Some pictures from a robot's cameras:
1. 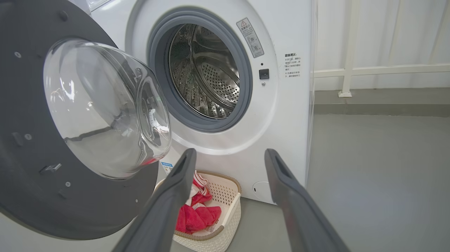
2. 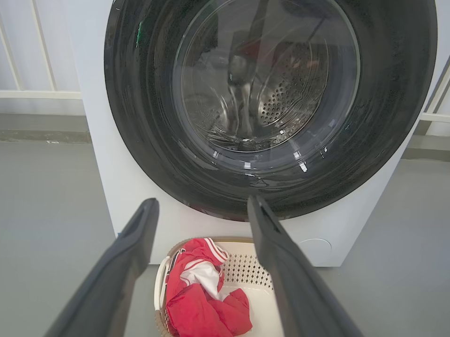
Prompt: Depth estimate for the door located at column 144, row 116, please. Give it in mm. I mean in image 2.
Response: about 353 millimetres

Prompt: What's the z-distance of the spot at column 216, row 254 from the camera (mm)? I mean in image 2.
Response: about 494 millimetres

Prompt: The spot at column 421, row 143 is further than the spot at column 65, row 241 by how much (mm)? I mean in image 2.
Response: about 617 millimetres

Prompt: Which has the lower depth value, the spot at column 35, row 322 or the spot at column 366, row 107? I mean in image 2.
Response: the spot at column 366, row 107

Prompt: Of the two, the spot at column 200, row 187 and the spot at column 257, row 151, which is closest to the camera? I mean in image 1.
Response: the spot at column 257, row 151

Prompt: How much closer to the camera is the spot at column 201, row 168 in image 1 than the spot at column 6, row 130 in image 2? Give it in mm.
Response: 434 millimetres

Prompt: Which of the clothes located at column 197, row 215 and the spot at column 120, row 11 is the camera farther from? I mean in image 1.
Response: the clothes located at column 197, row 215

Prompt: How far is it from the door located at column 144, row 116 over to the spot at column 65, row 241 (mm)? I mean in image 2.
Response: about 510 millimetres

